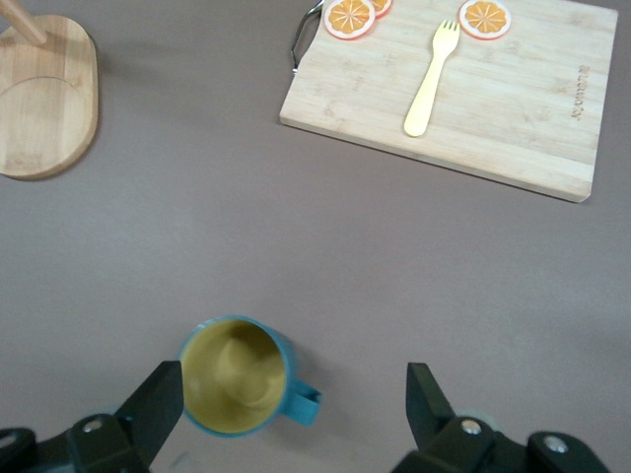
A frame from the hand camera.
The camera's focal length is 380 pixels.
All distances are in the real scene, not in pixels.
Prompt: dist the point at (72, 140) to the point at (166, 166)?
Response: 11.0 centimetres

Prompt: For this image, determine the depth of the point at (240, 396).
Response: 35.2 centimetres

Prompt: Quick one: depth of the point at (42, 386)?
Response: 36.4 centimetres

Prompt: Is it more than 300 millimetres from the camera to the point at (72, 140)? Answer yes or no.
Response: yes

